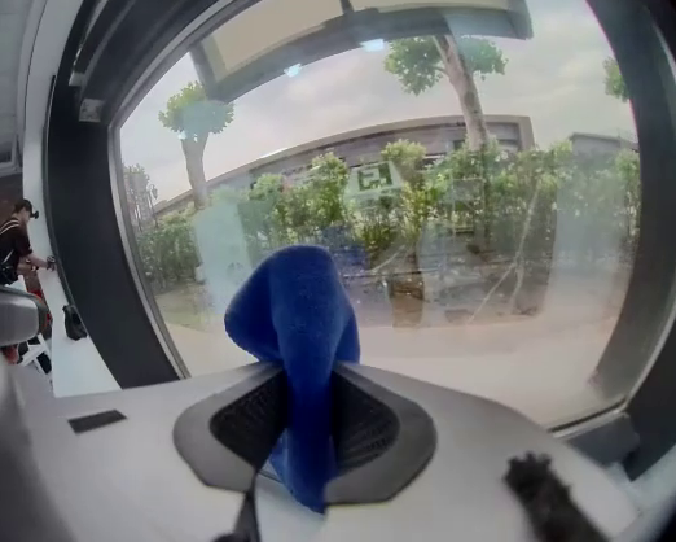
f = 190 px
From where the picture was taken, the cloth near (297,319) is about 9 cm away.
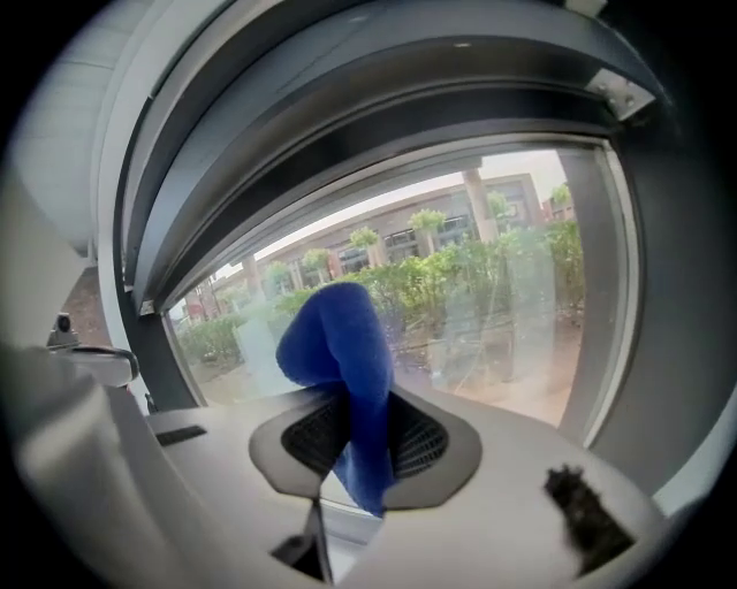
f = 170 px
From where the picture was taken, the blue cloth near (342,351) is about 9 cm away.
